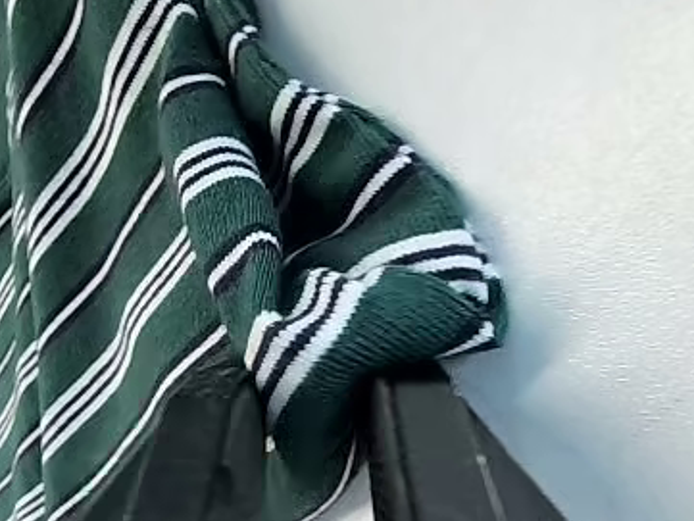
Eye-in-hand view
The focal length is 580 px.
<question>Quick one: the spot at pixel <495, 10> nearer the lens than the T-shirt @ <91, 191>? Answer in JSON.</question>
<answer>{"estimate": true}</answer>
<question>Which of these is closer to the viewer: the spot at pixel <518, 152> or the spot at pixel <141, 64>? Answer in JSON.</question>
<answer>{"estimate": "spot at pixel <518, 152>"}</answer>
<question>Distance from the T-shirt @ <91, 191> to the spot at pixel <502, 414>, in cm? Answer in JSON.</question>
<answer>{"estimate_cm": 11.5}</answer>
<question>Which sits in front relative to the camera, the spot at pixel <27, 131> or the spot at pixel <443, 445>? Answer in JSON.</question>
<answer>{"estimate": "spot at pixel <443, 445>"}</answer>
